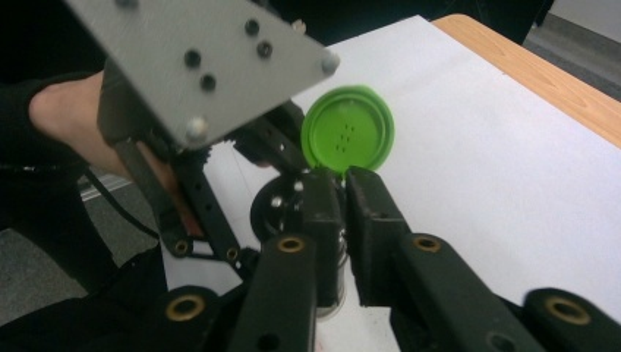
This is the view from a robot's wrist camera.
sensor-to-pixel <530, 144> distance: 366 mm
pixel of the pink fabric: no pink fabric in this image
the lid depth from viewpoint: 143 mm
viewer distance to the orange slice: not found
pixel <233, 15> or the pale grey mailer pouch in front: not in view
